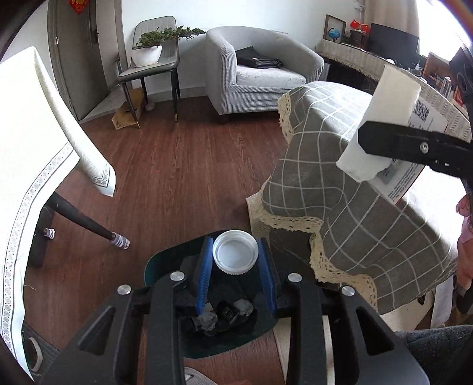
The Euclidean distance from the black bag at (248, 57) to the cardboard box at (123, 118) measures 108.3 cm.
